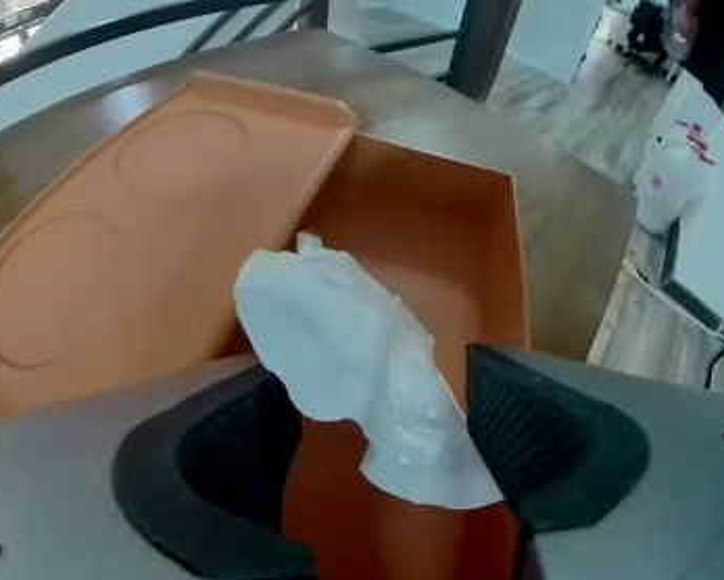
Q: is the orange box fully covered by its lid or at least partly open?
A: partly open
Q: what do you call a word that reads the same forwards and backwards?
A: a word like that is called a palindrome.
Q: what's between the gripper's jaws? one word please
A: tissue
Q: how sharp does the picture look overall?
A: a bit soft and blurry
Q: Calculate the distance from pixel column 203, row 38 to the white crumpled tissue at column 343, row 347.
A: 2.189 meters
